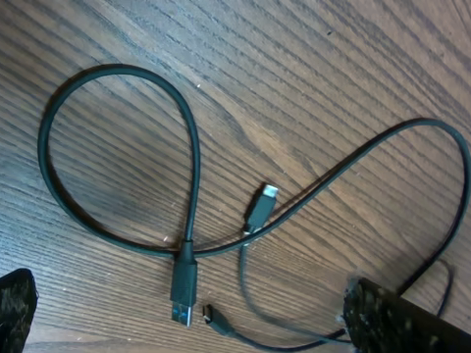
the small plug at (185,265) offset from the jaw tips along pointing direction: 76 mm.
the small plug at (185,265) offset left or right of the gripper: 4 mm to the left.
